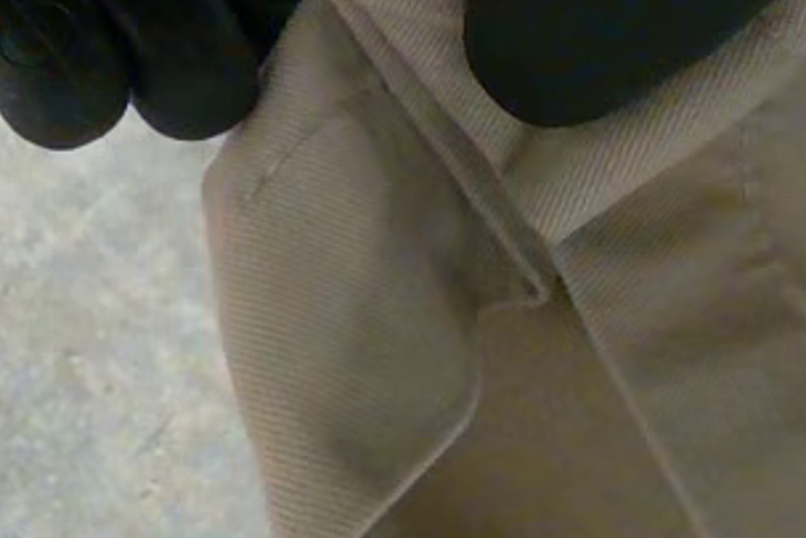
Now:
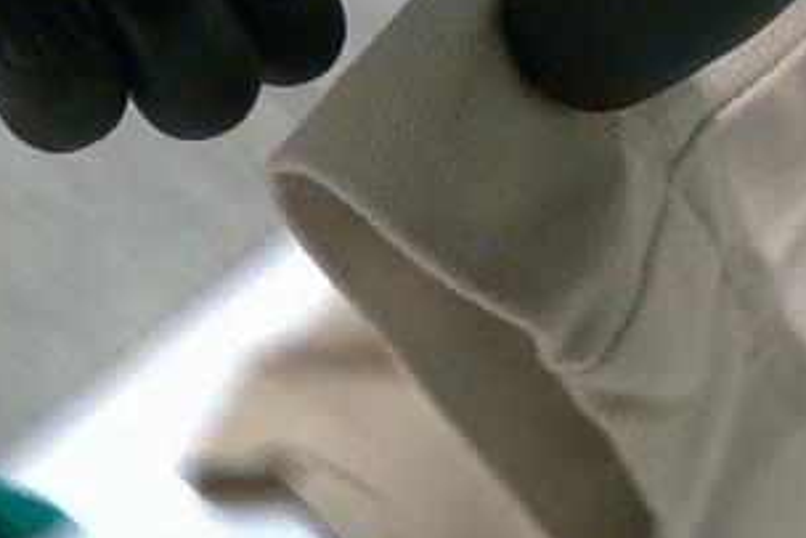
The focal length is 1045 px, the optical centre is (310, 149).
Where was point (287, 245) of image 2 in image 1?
hidden
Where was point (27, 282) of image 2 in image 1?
[204, 527]
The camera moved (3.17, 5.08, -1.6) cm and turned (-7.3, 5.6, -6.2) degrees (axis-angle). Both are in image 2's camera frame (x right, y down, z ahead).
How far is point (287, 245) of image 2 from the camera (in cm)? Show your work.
In image 1: hidden, so can't triangulate
Estimated depth ≈ 70.6 cm
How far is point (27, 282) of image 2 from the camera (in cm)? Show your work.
In image 1: (204, 527)
Lens distortion: small
With the camera's turn undone = (204, 527) rotated by (7.3, -5.6, 6.2) degrees = (73, 369)
Shift in y = 369 - 282 = 87 px
Pixels from centre = 369 - 149 = 220 px
Depth = (focal length × move down - pixels from centre × move ahead) / shift = (1045 × 5.08 - 220 × (-1.6)) / 87 = (5308.6 - (-352)) / 87 = 5660.6 / 87 = 65.1 cm
